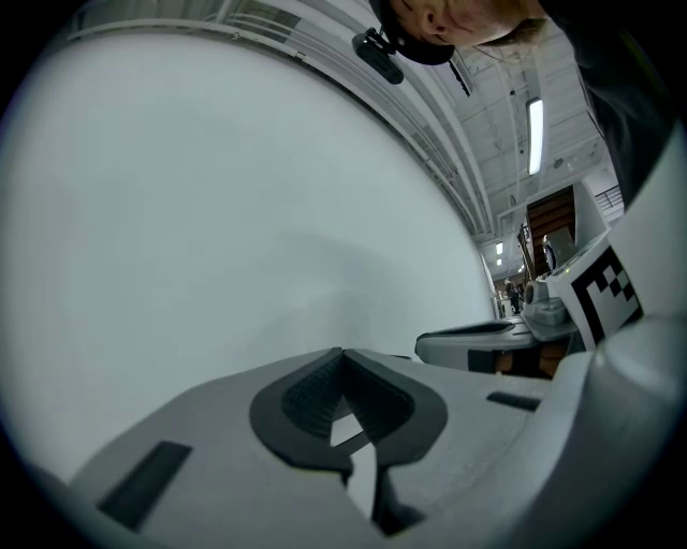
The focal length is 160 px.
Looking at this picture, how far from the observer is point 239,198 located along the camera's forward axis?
0.599 feet

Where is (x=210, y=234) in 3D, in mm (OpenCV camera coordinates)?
(-149, -46, 151)

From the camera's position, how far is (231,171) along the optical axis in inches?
7.12

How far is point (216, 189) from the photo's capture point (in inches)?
6.43

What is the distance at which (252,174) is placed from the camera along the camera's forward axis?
0.661 feet

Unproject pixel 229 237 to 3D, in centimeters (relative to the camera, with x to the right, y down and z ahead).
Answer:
(-13.3, -4.4, 16.5)

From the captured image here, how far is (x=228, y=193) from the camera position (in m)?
0.173

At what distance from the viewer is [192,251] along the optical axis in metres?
0.135

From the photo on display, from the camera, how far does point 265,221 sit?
0.199 metres

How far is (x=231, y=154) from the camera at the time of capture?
184 mm

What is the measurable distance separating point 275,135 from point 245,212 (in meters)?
0.205

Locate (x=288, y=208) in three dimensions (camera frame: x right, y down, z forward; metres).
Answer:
(-0.082, -0.099, 0.226)

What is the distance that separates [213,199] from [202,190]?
0.070ft

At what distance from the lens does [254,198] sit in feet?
0.643

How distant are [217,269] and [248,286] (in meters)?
0.039
